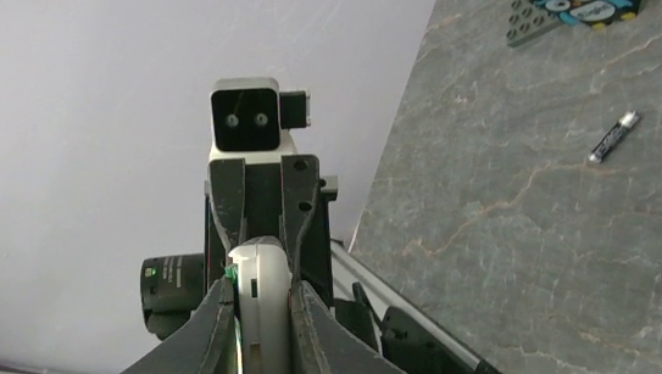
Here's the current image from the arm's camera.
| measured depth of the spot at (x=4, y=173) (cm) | 61.6 |
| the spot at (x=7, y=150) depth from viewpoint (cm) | 61.3 |
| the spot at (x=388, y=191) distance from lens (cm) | 69.3 |
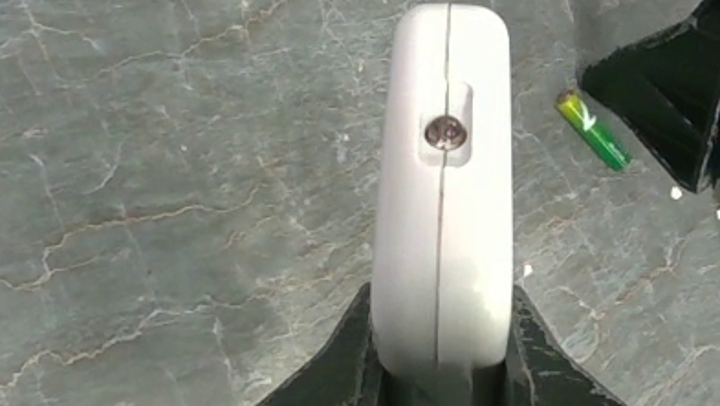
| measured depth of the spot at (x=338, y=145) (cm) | 29.0 |
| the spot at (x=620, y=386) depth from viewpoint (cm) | 33.9 |
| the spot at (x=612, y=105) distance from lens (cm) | 32.3 |
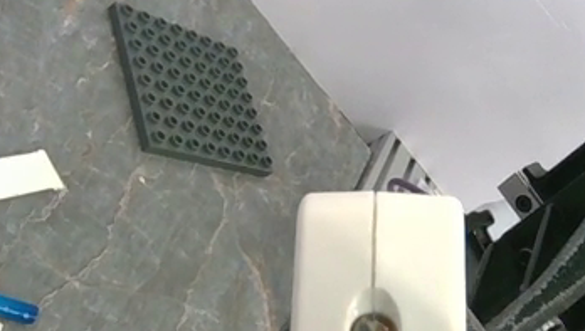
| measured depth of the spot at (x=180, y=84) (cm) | 58.6 |
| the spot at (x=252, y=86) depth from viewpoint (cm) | 68.6 |
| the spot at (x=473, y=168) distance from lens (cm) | 84.6 |
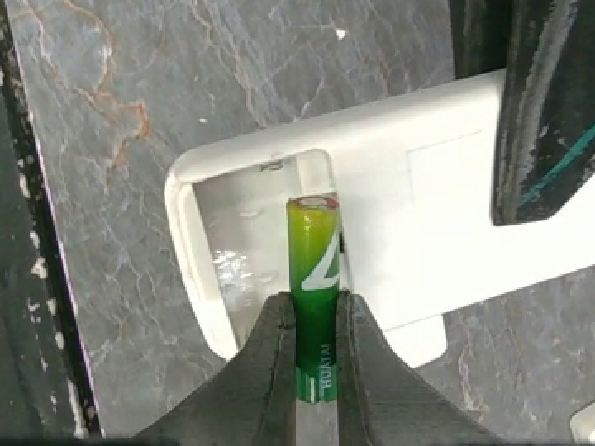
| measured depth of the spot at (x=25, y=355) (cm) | 29.1 |
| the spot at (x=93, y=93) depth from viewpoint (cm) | 27.1 |
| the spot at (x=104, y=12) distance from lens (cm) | 26.4 |
